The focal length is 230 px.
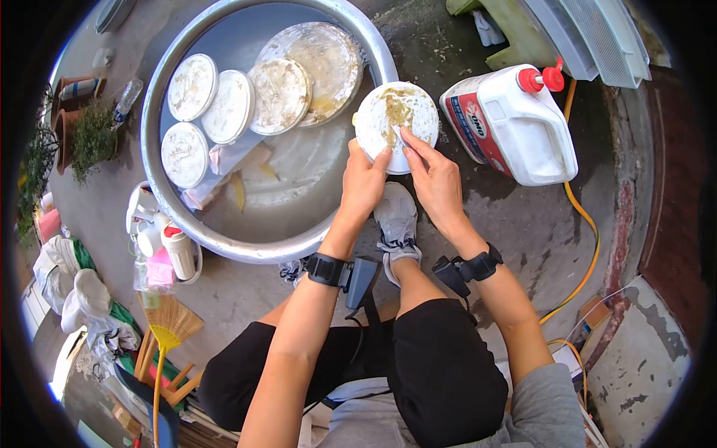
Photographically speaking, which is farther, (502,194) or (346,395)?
(502,194)

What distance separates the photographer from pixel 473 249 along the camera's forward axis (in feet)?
0.918

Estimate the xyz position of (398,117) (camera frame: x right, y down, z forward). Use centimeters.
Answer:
(5.1, -17.2, 31.5)

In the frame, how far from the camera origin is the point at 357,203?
0.298 m

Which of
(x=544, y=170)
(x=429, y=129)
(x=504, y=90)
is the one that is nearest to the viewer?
(x=504, y=90)

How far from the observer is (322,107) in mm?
341

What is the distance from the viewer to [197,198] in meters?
0.403

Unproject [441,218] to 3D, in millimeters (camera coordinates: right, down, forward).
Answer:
(101, -16, 291)

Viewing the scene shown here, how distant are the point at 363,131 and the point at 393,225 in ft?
0.758

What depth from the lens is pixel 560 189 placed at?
0.511 m

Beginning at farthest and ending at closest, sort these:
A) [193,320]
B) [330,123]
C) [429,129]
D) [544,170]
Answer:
[193,320] → [330,123] → [429,129] → [544,170]

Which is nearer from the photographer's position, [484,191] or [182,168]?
[182,168]

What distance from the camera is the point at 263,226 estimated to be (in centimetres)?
56.2

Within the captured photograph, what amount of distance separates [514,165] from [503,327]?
253 mm

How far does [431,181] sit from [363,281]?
0.156m

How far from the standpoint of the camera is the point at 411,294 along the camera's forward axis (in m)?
0.351

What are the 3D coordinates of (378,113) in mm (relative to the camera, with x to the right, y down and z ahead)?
(20, -171, 303)

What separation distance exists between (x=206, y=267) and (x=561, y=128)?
93.4 centimetres

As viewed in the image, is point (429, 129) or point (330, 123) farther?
point (330, 123)

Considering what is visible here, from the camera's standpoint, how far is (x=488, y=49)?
354mm

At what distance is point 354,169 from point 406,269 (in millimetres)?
220

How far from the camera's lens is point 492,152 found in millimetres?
330

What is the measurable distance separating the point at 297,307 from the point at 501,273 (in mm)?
276
